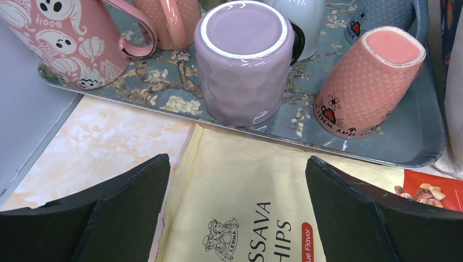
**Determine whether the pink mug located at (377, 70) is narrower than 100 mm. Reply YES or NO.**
YES

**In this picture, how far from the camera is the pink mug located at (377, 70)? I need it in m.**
0.173 m.

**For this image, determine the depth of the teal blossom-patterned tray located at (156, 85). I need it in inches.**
I'd say 10.8 in.

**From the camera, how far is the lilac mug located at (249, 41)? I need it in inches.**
Looks like 7.4 in.

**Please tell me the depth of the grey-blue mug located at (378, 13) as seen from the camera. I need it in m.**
I'd estimate 0.259 m.

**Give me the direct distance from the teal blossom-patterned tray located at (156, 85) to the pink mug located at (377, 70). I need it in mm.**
My estimate is 221 mm.

